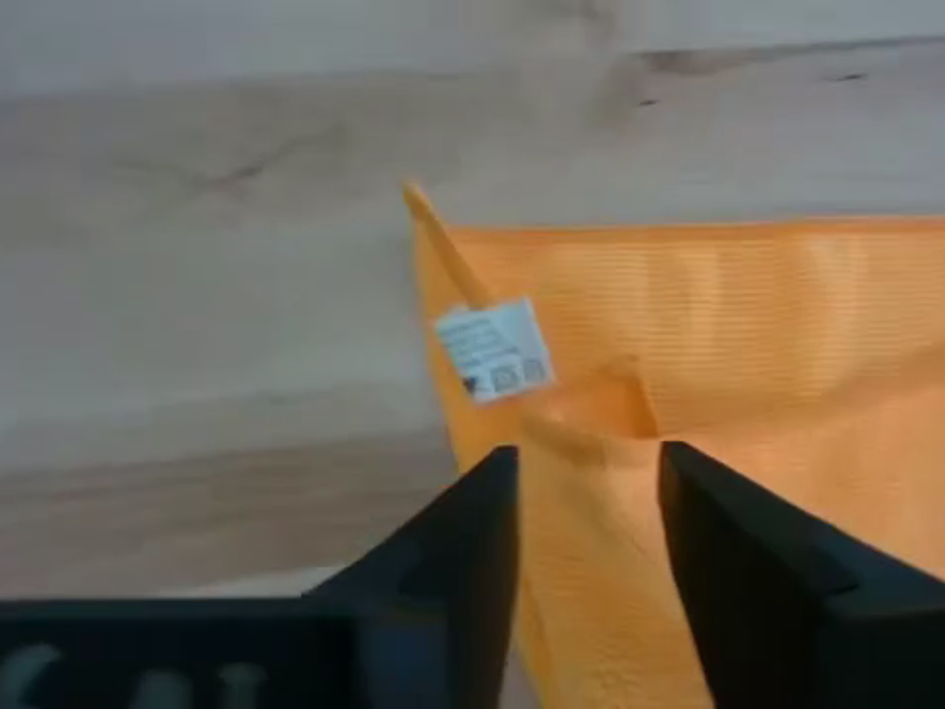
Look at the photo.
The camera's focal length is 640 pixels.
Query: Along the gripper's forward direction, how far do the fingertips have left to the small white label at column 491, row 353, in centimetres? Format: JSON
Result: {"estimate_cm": 4.8}
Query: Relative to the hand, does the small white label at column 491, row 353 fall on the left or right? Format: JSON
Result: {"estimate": "left"}
